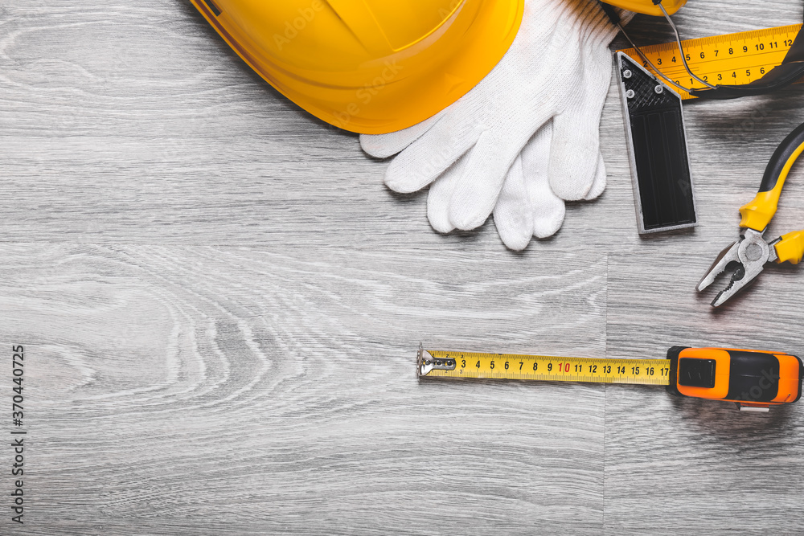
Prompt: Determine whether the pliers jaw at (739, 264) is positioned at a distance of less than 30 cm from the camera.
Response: nope

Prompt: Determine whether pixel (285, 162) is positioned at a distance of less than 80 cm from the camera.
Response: yep

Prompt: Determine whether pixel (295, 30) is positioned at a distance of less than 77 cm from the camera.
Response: yep

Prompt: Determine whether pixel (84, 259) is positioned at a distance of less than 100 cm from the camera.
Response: yep

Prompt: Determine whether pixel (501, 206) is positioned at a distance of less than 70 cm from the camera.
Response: yep

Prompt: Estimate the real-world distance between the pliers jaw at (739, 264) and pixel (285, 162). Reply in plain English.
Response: The estimated distance from pixel (285, 162) to the pliers jaw at (739, 264) is 31.9 cm.

